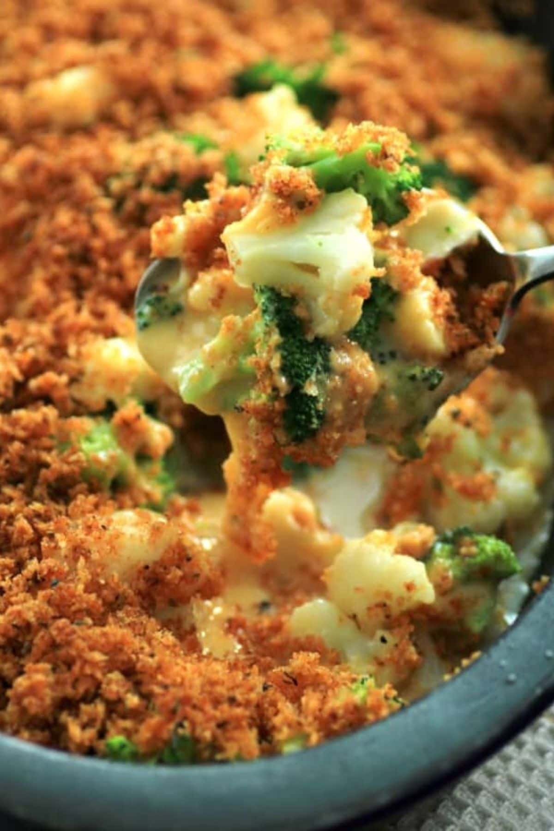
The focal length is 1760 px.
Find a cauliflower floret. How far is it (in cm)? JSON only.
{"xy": [308, 257], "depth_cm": 36.8}
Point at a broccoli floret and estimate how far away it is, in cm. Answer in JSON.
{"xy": [297, 364], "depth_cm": 36.6}
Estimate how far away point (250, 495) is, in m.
0.402
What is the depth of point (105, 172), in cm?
46.4
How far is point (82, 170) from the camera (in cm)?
46.4
